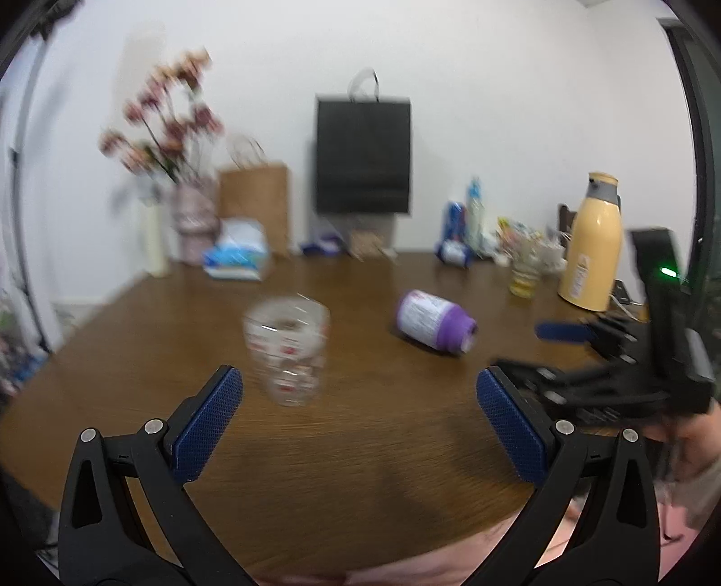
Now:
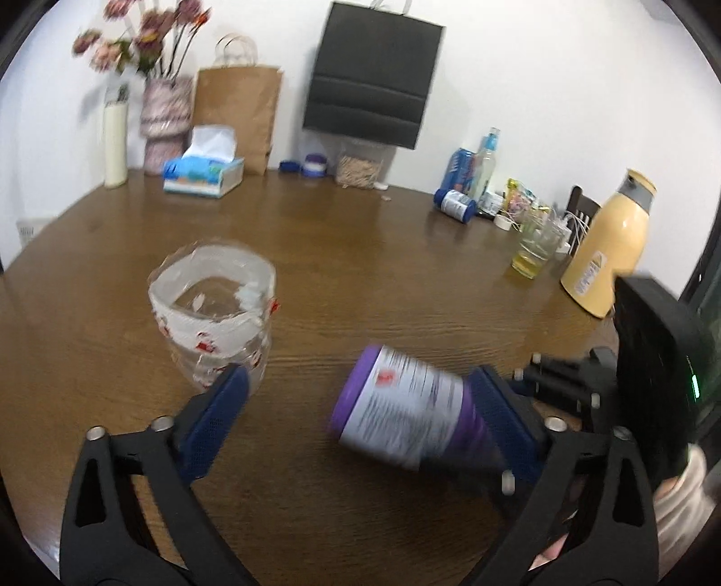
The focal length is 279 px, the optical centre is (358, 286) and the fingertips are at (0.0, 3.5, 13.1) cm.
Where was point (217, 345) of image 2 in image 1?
[300, 347]
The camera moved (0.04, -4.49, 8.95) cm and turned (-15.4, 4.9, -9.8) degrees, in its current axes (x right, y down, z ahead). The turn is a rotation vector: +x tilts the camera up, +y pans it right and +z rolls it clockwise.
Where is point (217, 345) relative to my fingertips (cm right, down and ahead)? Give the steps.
In image 1: (300, 347)
Lens distortion: large, but it has little effect on this depth
Without the rotation = (300, 347) rotated by (15.4, -4.9, 9.8) degrees = (273, 259)
Disparity in y = 259 - 345 = -86 px
Pixels from centre = 259 - 286 = -27 px
Depth = (focal length * move down - pixels from centre * move ahead) / disparity = (279 * (-4.49) - (-27) * 8.95) / (-86) = (-1252.71 - (-241.65)) / (-86) = -1011.06 / (-86) = 11.8 cm
Right of the camera: about -6.7 cm
Down from the camera: about 2.7 cm
From the fingertips = (right, down, depth) - fingertips = (-6.7, 2.7, 11.8) - (0.0, 3.5, 13.1) = (-6.7, -0.8, -1.3) cm
Between the fingers? no
